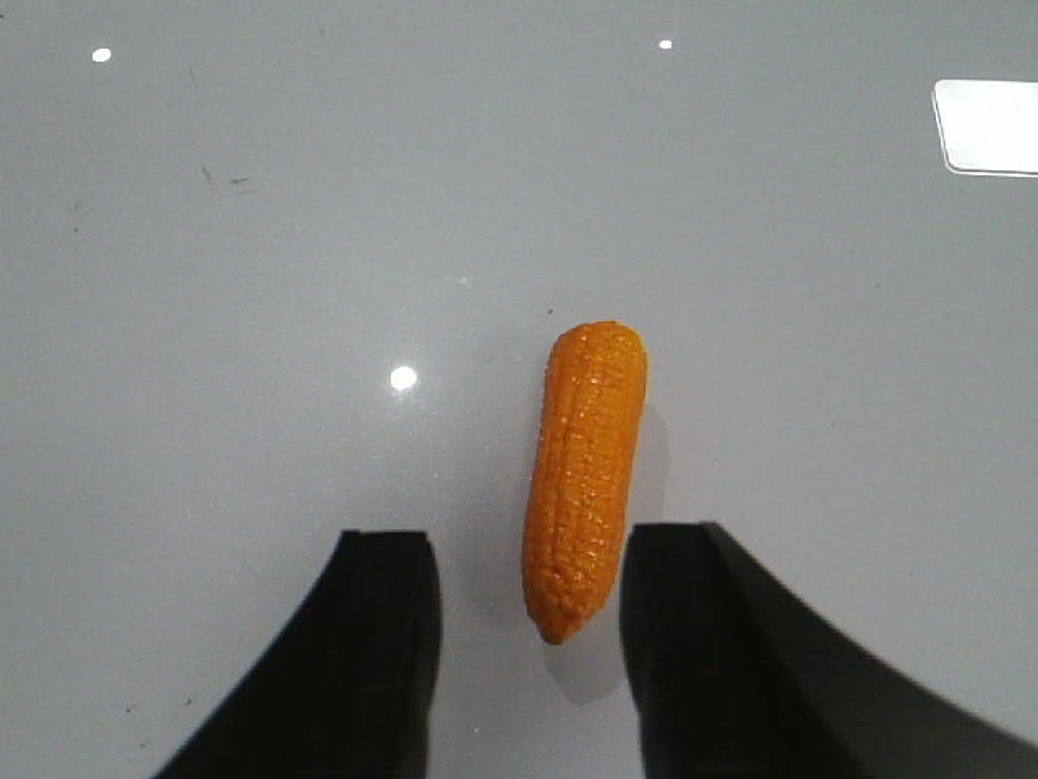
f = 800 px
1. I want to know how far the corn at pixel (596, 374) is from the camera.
13.0 in
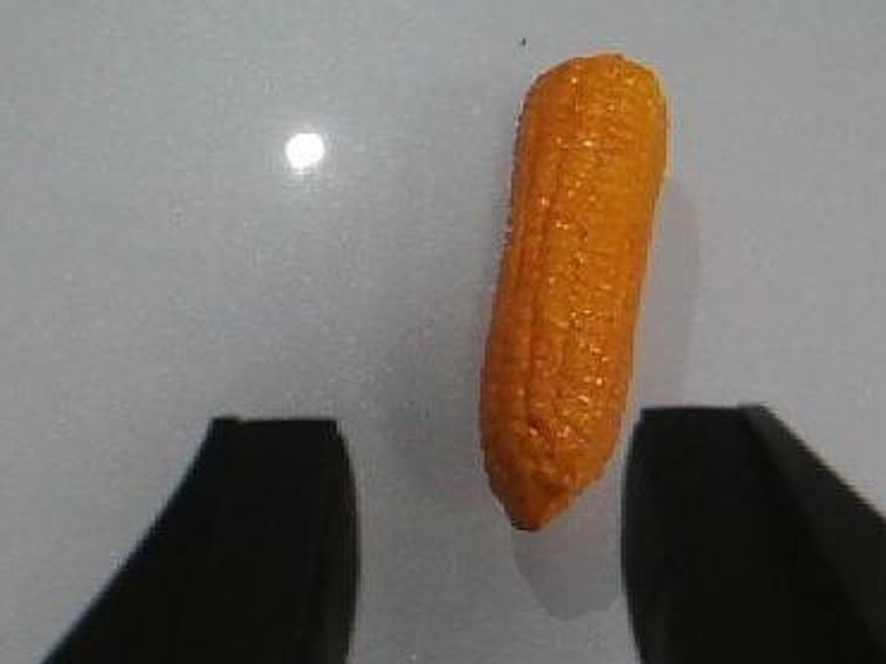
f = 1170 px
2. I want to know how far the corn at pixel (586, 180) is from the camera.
12.6 in
